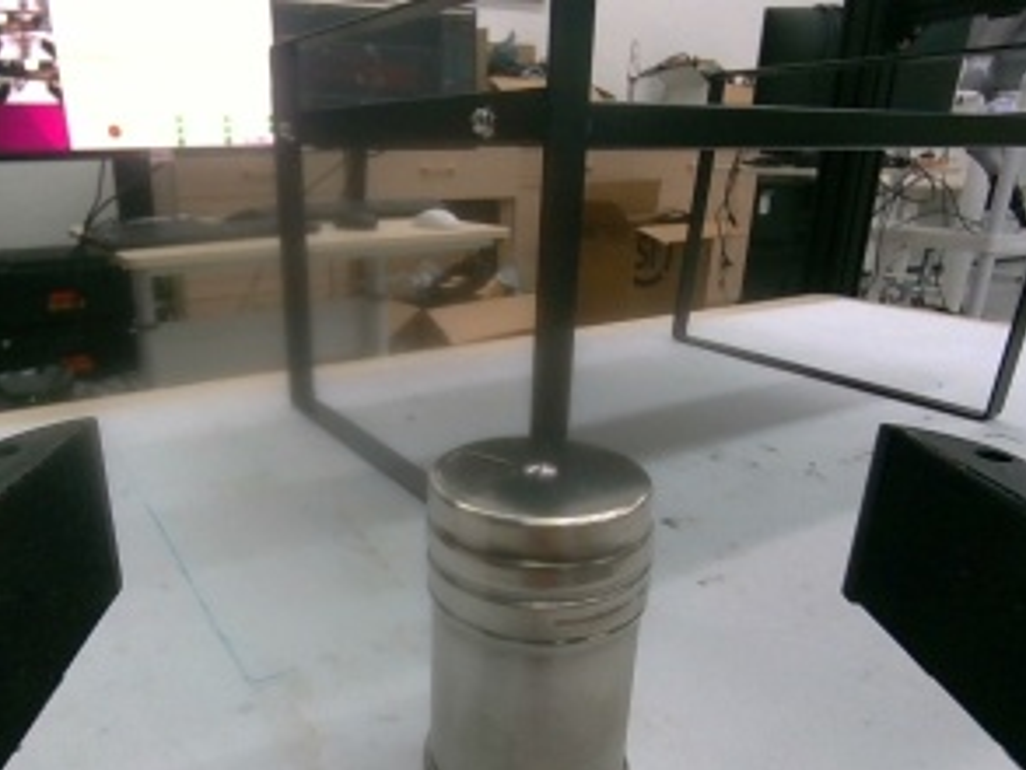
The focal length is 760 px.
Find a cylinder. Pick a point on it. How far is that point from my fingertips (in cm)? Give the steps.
Where the fingertips would meet: at (468, 471), depth ≈ 11.4 cm
Cylinder: at (541, 509), depth ≈ 12.7 cm
Forward = object depth − fingertip depth = 12.7 − 11.4 = 1.3 cm
Right of the fingertips ≈ 1.3 cm
Down from the fingertips ≈ 0.7 cm
Distance = √(forward² + right² + down²) = √(1.3² + 1.3² + 0.7²) = 2.0 cm
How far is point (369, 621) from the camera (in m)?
0.233
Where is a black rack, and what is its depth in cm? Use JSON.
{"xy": [548, 117], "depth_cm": 20.8}
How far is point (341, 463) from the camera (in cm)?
34.8
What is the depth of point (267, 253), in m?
1.328
